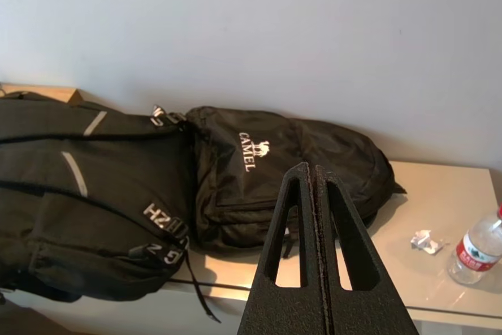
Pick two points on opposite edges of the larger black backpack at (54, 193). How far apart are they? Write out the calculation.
Physical size ≈ 32.0 cm
Opposite edges: (39, 293), (68, 104)
Apparent size = √((68 - 39)² + (293 - 104)²) = 191 px
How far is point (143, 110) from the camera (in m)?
0.83
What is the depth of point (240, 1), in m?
0.60
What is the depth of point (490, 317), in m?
0.62
